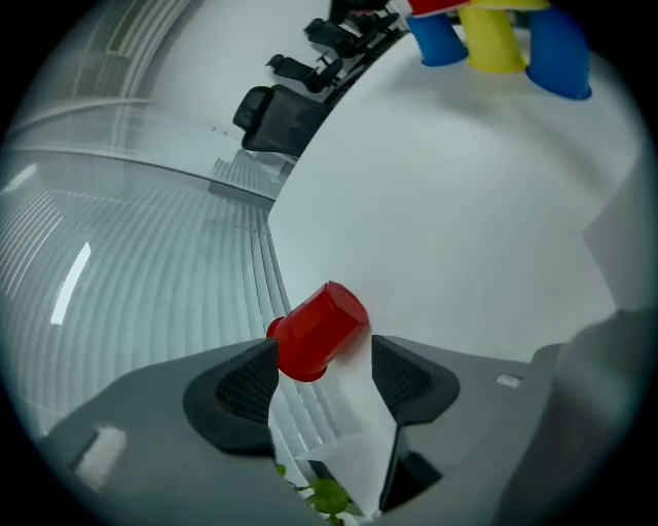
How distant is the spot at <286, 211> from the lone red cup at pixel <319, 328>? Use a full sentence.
The lone red cup at pixel <319, 328> and the spot at <286, 211> are 25.4 centimetres apart.
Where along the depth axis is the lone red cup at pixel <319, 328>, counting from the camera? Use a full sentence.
The camera sees the lone red cup at pixel <319, 328> at a depth of 11.0 centimetres.
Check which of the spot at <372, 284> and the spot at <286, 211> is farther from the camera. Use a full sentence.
Depth comparison of the spot at <372, 284> and the spot at <286, 211>: the farther is the spot at <286, 211>.
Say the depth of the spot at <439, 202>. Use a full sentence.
Seen from the camera, the spot at <439, 202> lies at a depth of 10.1 centimetres.
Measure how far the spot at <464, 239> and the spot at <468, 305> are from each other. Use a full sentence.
The distance separating the spot at <464, 239> and the spot at <468, 305> is roughly 4.4 centimetres.
